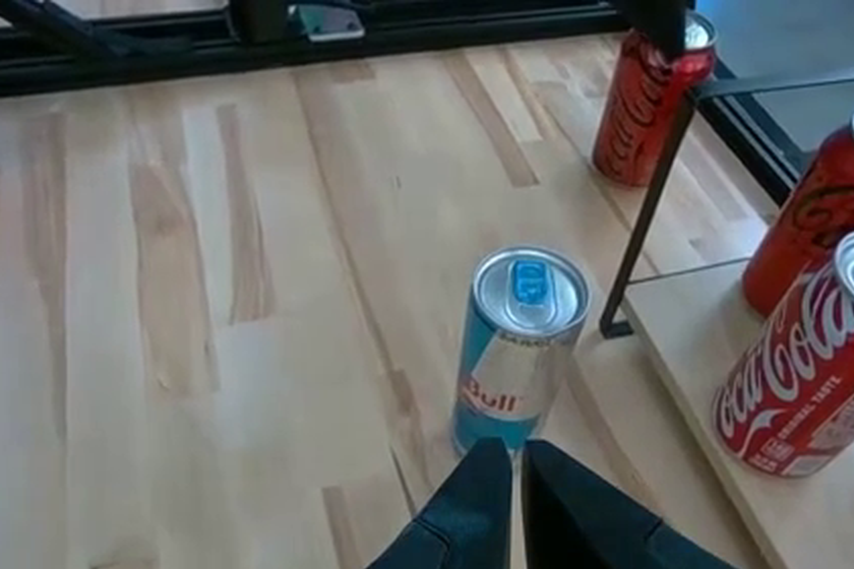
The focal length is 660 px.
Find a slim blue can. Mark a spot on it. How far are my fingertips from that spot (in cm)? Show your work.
Where the fingertips would meet: at (528, 472), depth ≈ 10.9 cm
Slim blue can: at (513, 348), depth ≈ 28.3 cm
Forward = object depth - fingertip depth = 28.3 - 10.9 = 17.4 cm
Right of the fingertips ≈ 1.1 cm
Down from the fingertips ≈ -2.3 cm
Distance = √(forward² + right² + down²) = √(17.4² + 1.1² + (-2.3)²) = 17.6 cm
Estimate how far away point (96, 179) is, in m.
0.493
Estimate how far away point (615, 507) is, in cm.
7.9
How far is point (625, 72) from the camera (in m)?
0.474
